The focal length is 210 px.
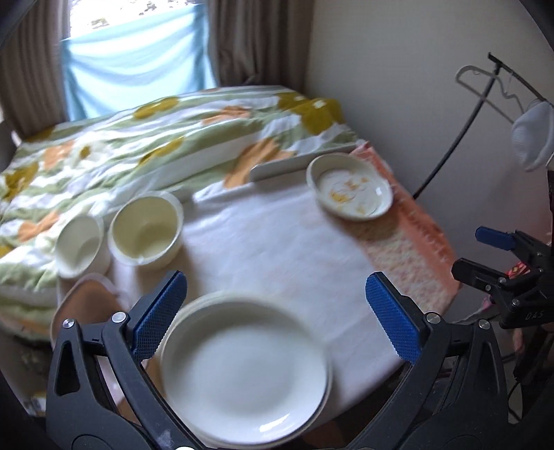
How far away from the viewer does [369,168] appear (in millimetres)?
423

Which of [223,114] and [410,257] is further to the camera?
[223,114]

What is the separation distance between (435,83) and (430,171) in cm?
37.0

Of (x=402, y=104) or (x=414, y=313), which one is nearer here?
(x=414, y=313)

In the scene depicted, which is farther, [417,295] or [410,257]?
[410,257]

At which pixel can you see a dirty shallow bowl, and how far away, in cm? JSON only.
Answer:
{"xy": [349, 188], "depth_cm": 40.4}

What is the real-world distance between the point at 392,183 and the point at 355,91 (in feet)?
2.652

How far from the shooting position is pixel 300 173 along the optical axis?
40.8 centimetres

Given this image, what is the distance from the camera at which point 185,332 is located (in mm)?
181

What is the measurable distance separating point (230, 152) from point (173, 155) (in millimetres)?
190

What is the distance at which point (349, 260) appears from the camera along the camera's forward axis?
1.005ft

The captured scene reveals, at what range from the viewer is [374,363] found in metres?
0.206

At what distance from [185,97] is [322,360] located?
3.895 feet

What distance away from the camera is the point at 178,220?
0.252 m

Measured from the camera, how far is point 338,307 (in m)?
0.259

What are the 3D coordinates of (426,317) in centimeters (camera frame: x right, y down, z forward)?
(5.8, 4.1, 6.0)

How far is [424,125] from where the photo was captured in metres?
0.661

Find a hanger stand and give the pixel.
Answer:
[491, 83]

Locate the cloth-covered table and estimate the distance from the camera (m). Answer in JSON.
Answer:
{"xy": [277, 249], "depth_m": 0.306}

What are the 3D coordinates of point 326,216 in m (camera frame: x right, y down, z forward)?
(0.084, 0.009, 0.355)
